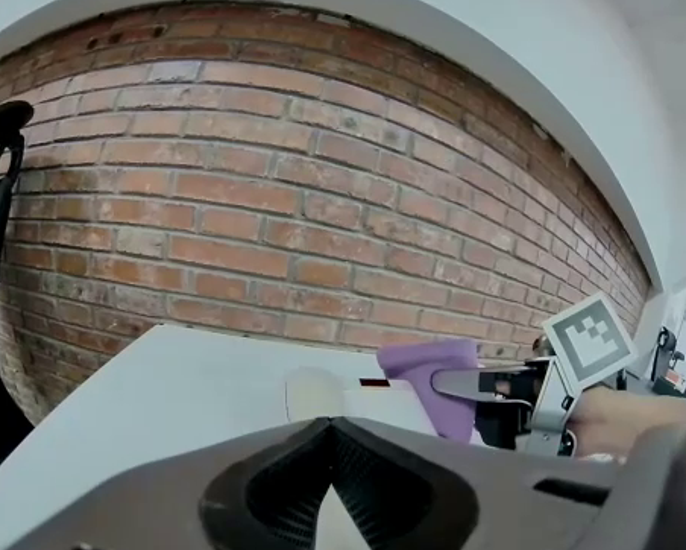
From this vantage point, how far off is pixel column 368, row 284, in m?
~0.471 m
Quick one: depth of pixel column 228, row 183, in m?
~0.379 m
From pixel column 311, row 321, how far is pixel column 413, row 386, in m?
~0.257 m
Determine the additional camera distance of pixel column 486, row 183 over pixel column 205, row 400. In m, please.
~0.269 m
depth from camera for pixel column 311, row 321
In m, please.
~0.455 m
how far apart pixel column 486, row 183 and pixel column 188, row 230
In m, please.
~0.653 m
Please verify whether the lens is less than 0.6 m from pixel column 188, row 230. (Y/N)
Y
